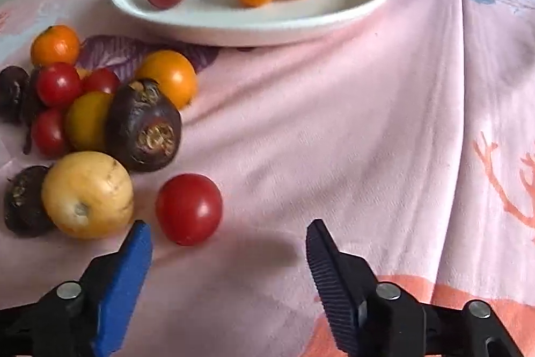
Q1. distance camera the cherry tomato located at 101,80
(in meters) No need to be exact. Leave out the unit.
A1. 0.19

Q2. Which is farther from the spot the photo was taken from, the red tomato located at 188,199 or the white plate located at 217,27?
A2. white plate

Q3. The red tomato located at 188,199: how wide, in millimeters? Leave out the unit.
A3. 27

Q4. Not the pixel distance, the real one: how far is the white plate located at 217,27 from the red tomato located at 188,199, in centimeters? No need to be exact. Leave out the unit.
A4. 11

